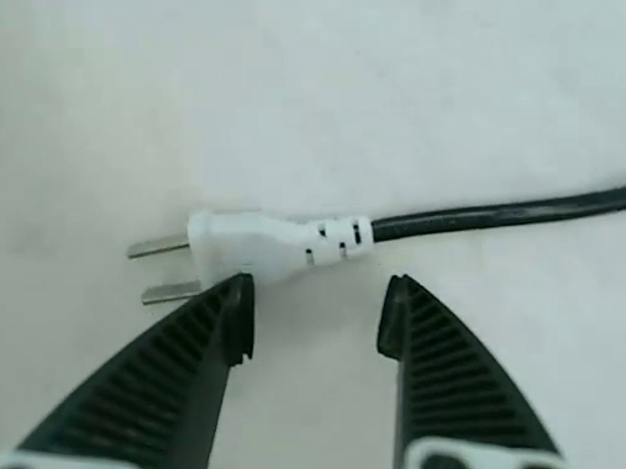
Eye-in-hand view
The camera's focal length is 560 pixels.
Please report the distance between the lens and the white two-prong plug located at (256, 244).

128 mm

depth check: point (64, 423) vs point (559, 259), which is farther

point (559, 259)

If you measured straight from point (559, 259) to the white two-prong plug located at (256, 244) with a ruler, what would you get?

69 mm

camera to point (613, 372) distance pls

142 mm

